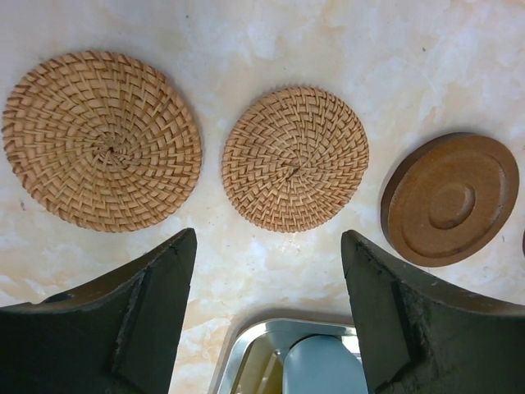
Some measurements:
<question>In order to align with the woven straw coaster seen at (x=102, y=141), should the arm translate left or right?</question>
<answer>It's left for the woven straw coaster seen at (x=102, y=141).</answer>
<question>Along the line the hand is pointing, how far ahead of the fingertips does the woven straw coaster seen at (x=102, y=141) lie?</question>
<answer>Close to 0.062 meters.</answer>
